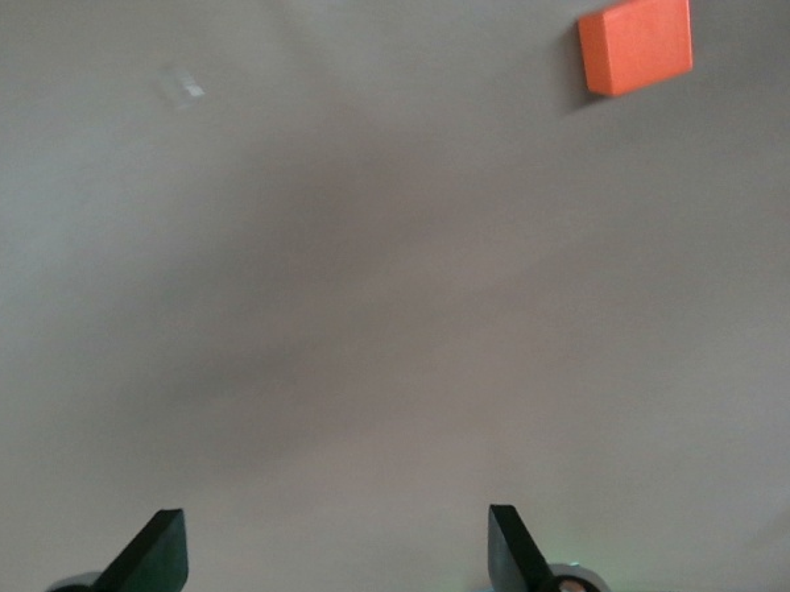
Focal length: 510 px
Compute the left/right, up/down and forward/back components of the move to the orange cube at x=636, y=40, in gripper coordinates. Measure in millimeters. It's 169 mm to the right, 219 mm up and 161 mm forward in the gripper's frame.
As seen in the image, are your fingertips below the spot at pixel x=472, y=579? No.
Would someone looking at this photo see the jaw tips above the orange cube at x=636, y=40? No.
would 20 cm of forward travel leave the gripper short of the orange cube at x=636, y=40 No.
